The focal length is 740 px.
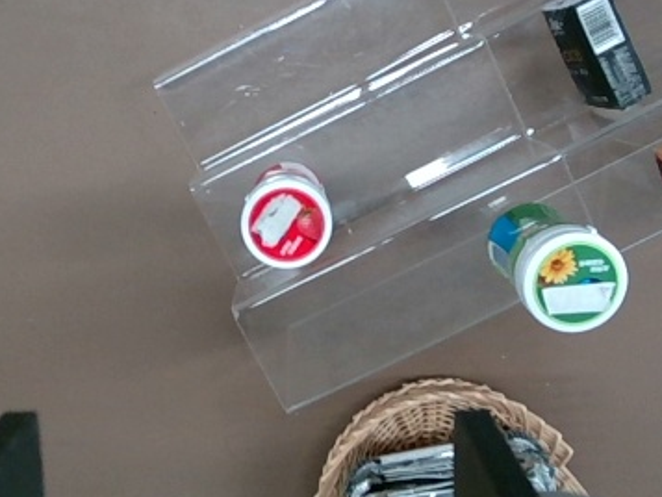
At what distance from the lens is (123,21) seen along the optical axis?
542 mm

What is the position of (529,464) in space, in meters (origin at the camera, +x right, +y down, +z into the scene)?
(0.144, 0.156, 0.569)

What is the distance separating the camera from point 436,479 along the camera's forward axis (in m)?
0.582

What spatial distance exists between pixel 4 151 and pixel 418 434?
40.7cm

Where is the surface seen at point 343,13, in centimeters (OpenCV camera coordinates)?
(1.0, -17.7, 54.0)

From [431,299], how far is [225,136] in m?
0.200

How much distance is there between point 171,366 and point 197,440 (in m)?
0.069

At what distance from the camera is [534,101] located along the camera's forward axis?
0.566 meters

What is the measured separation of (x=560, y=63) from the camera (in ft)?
1.827

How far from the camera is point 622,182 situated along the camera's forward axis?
1.636 feet

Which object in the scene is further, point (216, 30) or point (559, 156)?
point (216, 30)

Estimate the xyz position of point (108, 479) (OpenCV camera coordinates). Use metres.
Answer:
(-0.190, 0.196, 0.649)

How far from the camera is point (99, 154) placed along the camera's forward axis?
0.571 metres

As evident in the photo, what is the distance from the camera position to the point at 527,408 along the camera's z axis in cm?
62.3

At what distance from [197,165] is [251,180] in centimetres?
4.7

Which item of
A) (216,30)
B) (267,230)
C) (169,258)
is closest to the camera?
(267,230)

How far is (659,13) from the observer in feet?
1.803

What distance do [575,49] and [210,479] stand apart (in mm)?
454

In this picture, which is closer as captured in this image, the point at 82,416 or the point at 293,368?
the point at 293,368

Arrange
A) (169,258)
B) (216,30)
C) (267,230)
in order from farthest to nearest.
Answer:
(169,258) > (216,30) > (267,230)

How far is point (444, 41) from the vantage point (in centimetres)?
54.9

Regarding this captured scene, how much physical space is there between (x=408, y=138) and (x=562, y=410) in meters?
0.265
